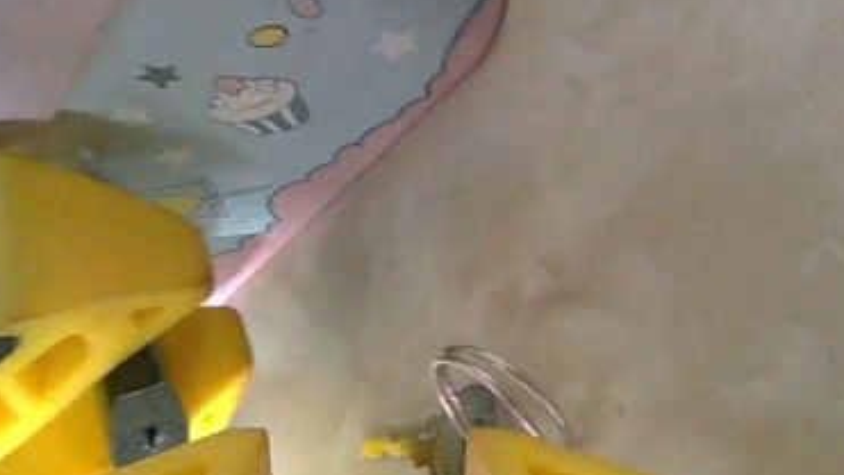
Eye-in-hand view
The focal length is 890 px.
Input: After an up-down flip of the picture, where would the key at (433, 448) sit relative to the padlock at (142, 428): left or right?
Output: right
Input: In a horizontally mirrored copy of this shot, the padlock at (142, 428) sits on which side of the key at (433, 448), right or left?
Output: right
